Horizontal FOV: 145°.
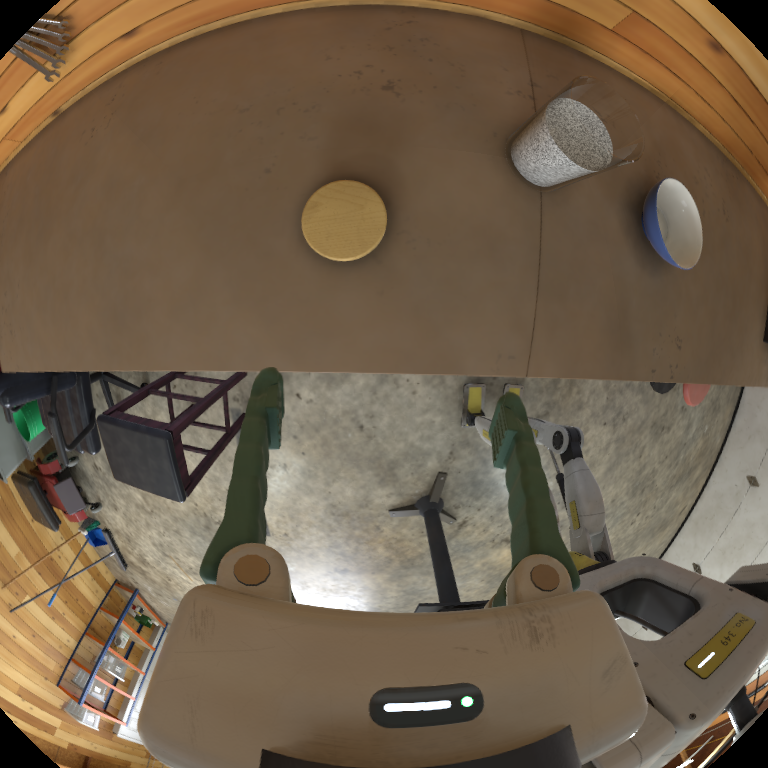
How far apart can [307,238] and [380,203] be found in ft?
0.306

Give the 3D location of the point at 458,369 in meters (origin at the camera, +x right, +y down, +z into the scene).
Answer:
(0.101, -0.020, 0.400)

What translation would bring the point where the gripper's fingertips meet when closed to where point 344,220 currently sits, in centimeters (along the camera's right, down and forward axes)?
(-4.9, -19.8, 13.3)

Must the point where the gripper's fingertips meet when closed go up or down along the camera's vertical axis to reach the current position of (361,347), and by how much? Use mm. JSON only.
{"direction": "up", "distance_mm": 59}

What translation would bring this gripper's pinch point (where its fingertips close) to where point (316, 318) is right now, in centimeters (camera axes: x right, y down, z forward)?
(-9.0, -9.5, 19.6)

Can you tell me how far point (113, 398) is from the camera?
53.02 inches

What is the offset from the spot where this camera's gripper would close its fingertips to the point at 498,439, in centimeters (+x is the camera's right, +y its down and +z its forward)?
(5.7, 1.8, -2.5)

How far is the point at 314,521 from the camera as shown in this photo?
5.385 feet

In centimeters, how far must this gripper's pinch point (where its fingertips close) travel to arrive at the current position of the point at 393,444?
132.4

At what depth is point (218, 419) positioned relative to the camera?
140.3 cm

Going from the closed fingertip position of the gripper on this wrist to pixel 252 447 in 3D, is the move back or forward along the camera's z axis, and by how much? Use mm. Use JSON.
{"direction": "back", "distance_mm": 70}

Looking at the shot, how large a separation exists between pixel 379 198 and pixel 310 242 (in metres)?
0.095

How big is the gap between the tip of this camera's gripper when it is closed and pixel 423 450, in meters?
1.362

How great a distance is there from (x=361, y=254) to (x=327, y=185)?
3.75 inches

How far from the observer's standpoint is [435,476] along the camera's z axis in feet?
5.065

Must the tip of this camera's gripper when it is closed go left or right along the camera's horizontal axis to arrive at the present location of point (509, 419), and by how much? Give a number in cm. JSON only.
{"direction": "right", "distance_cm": 6.1}

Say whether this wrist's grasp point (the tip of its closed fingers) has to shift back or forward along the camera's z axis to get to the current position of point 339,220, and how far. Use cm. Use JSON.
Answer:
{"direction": "forward", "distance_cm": 13.3}

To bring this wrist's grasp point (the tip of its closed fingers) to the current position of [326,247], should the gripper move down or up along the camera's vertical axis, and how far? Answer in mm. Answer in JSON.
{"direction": "up", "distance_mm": 169}

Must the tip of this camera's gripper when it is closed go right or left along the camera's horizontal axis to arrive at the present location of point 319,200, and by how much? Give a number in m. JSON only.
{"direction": "left", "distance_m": 0.079}

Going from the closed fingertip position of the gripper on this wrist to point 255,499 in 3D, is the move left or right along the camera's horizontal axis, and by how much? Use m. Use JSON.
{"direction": "left", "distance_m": 0.045}
